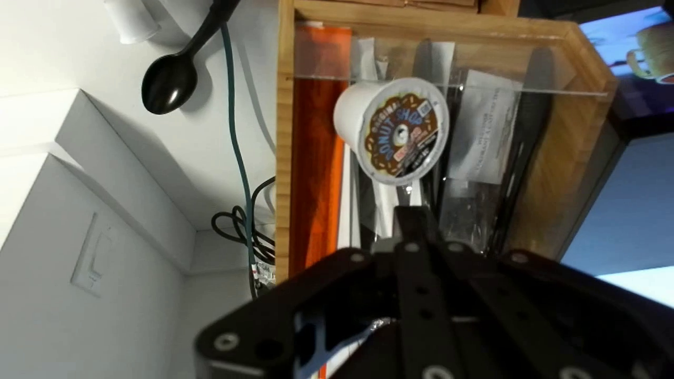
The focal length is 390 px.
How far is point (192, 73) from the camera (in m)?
0.527
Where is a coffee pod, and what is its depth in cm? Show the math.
Pixel: (392, 115)
Endpoints: (388, 82), (397, 185)
Span in pixels = √((397 - 388)² + (185 - 82)²) = 103 px
Physical span ≈ 5.0 cm
Depth = focal length × physical span / span in pixels = 390 × 5.0 / 103 = 18.9 cm
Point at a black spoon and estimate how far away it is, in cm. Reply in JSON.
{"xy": [169, 80], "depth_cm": 52.4}
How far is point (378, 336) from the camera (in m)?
0.091
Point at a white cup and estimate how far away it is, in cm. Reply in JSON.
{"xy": [137, 27], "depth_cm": 44.7}
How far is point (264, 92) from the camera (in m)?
0.582
